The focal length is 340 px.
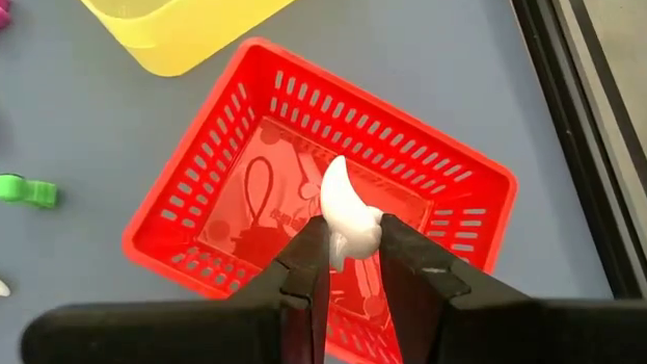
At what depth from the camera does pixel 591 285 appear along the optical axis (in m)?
0.231

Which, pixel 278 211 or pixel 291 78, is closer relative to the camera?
pixel 291 78

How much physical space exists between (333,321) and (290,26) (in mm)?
187

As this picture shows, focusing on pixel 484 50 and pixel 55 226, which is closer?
pixel 55 226

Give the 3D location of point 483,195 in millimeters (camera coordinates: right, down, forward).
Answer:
(85, 7, 180)

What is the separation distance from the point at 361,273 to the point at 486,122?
14.0 cm

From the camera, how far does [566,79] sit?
24.4cm

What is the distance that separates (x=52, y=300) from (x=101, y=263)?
0.028m

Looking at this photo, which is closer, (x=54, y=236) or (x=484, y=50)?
(x=54, y=236)

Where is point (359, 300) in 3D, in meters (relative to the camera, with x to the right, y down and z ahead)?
(0.021, 0.068, 0.197)

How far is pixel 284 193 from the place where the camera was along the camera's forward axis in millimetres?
201

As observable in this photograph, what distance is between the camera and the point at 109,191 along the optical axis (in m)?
0.187

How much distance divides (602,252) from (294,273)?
0.261 metres

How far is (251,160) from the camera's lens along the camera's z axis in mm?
201

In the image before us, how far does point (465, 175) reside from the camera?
17.9cm

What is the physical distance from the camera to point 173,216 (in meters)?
0.159

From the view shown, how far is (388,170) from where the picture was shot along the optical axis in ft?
0.675
